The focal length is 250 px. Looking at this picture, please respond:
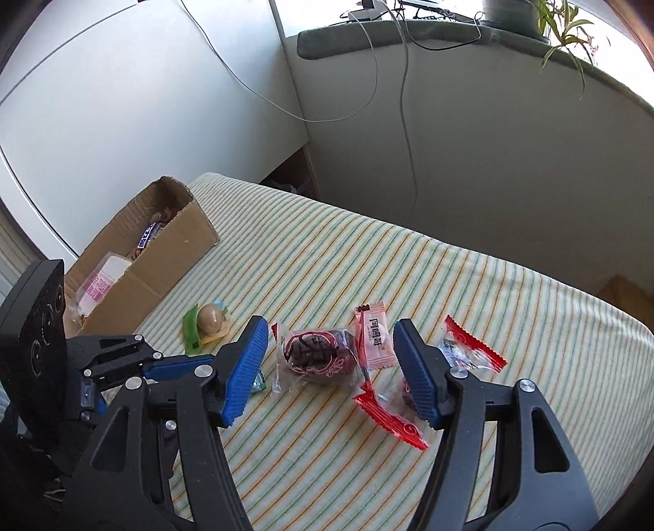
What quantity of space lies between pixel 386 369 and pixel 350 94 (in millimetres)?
536

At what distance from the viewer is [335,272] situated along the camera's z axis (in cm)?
21.2

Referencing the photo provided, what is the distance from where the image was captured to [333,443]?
0.131 meters

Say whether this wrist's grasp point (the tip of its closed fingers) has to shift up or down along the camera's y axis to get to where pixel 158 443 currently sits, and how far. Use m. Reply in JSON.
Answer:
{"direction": "down", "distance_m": 0.023}

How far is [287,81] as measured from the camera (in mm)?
506

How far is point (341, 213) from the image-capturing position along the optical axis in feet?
0.846

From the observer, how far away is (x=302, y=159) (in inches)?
27.79

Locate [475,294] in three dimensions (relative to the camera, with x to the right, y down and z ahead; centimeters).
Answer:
(11.4, 2.8, 17.1)

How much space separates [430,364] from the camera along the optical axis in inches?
3.12

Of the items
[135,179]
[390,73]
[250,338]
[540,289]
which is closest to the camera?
[250,338]

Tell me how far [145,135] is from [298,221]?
0.332m

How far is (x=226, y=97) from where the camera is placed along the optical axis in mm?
406

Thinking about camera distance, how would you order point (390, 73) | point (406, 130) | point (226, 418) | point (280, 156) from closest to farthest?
point (226, 418) → point (390, 73) → point (406, 130) → point (280, 156)

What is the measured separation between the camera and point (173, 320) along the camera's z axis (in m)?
0.215

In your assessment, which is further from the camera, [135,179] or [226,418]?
[135,179]

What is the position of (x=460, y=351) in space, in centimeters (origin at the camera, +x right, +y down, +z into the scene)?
(8.0, 5.7, 13.0)

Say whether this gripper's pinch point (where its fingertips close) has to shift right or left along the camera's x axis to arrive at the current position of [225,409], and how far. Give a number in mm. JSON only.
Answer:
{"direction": "left", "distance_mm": 33}

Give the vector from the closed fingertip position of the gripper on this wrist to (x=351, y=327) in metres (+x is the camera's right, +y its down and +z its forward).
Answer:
(0.016, 0.015, 0.051)

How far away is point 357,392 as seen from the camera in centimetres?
15.0

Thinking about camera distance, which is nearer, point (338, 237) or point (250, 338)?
point (250, 338)

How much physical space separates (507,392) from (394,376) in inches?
3.79

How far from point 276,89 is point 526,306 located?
0.623 meters

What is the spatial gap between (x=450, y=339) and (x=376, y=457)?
0.296ft

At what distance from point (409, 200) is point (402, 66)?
0.327 metres

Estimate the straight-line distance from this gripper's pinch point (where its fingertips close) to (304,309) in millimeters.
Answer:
71

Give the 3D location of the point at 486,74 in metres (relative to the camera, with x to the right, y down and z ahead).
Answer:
(0.267, -0.309, 0.275)

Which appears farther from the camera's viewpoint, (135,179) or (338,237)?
(135,179)
